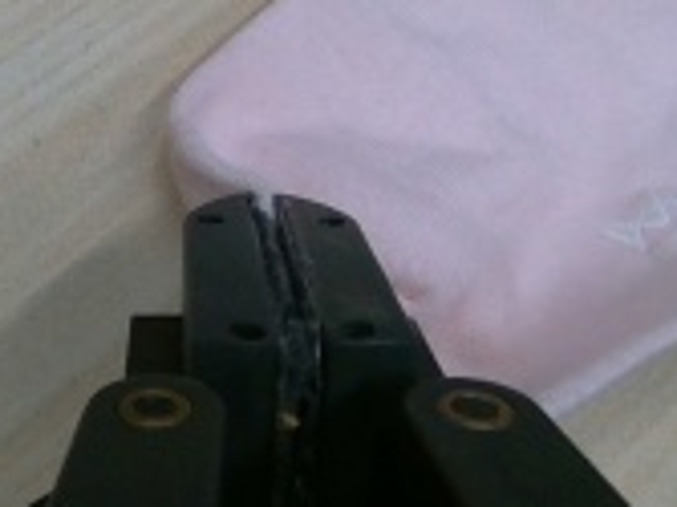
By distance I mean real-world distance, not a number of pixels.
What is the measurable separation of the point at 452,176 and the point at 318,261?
0.033m

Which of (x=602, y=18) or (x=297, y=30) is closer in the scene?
(x=297, y=30)

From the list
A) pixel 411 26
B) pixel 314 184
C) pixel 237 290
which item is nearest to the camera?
pixel 237 290

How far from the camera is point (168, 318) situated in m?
0.090

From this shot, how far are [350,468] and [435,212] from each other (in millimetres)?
44

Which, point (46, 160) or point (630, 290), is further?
point (630, 290)

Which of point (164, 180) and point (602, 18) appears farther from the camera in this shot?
point (602, 18)

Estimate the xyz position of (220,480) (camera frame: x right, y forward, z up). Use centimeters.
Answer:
(-0.9, 6.4, -1.6)

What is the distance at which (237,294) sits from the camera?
84mm

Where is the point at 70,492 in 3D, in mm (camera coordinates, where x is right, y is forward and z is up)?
(-19, 61, -17)

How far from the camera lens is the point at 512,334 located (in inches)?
4.44

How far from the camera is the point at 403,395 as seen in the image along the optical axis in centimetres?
7.6

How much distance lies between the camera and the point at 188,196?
11.2 centimetres

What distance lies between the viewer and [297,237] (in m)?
0.095

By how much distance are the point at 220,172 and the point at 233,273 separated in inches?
0.89

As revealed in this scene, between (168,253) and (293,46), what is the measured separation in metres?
0.033

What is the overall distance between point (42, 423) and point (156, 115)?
0.044 metres

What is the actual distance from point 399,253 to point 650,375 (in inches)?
1.92

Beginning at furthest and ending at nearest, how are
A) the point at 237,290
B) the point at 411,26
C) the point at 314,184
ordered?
1. the point at 411,26
2. the point at 314,184
3. the point at 237,290

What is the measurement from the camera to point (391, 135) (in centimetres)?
11.6

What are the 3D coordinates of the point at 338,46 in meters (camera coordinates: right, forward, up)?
(0.000, 0.119, 0.028)

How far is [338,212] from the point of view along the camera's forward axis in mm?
100

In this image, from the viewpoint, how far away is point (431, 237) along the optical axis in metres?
0.113
